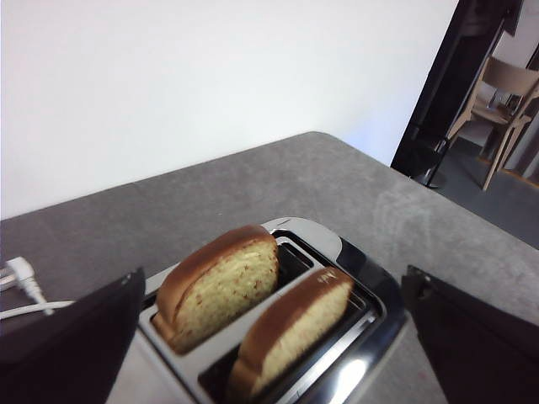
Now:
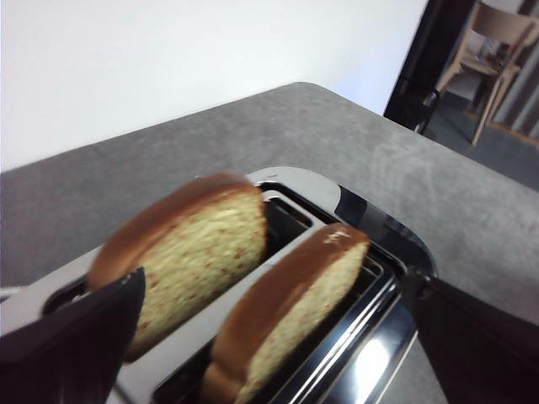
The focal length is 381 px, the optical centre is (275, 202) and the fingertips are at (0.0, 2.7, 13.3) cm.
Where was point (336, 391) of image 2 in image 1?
[324, 389]
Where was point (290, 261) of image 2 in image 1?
[293, 293]
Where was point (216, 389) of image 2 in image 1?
[240, 377]
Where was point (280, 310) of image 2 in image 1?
[285, 325]
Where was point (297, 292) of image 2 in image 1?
[297, 314]
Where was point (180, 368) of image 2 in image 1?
[215, 363]
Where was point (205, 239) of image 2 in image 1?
[234, 273]
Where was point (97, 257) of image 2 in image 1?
[166, 280]
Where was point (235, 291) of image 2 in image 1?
[253, 313]
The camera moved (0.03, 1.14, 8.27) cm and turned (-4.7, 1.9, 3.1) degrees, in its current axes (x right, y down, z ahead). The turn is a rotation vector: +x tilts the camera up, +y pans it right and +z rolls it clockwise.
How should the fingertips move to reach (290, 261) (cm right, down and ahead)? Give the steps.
Same point in image 1: (293, 293)
Lens distortion: small
With the camera's turn undone = (293, 293) rotated by (4.7, -1.9, -3.1) degrees = (284, 260)
Parallax in x = 284 - 290 = -6 px, too small to triangulate
Depth ≈ 16.8 cm
Right of the camera = (x - centre x) * depth / focal length = (290 - 275) * 16.8 / 381 = 0.7 cm
Down from the camera = (y - centre y) * depth / focal length = (261 - 202) * 16.8 / 381 = 2.6 cm
Offset = (right, down, depth) - fingertips = (0.7, 2.6, 16.8) - (0.0, 2.7, 13.3) = (0.7, -0.1, 3.5) cm
Between the fingers? no
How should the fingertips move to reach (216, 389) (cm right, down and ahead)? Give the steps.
Same point in image 1: (240, 377)
Lens distortion: small
With the camera's turn undone = (240, 377) rotated by (4.7, -1.9, -3.1) degrees = (237, 343)
Parallax in y = 343 - 389 = -46 px
Pixels from centre = 343 - 202 = 141 px
Depth = (focal length * move down - pixels from centre * move ahead) / parallax = (381 * 1.14 - 141 * 8.27) / (-46) = (434.34 - 1166.07) / (-46) = -731.73 / (-46) = 15.9 cm
Right of the camera = (x - centre x) * depth / focal length = (216 - 275) * 15.9 / 381 = -2.5 cm
Down from the camera = (y - centre y) * depth / focal length = (389 - 202) * 15.9 / 381 = 7.8 cm
Offset = (right, down, depth) - fingertips = (-2.5, 7.8, 15.9) - (0.0, 2.7, 13.3) = (-2.5, 5.1, 2.6) cm
Between the fingers? no
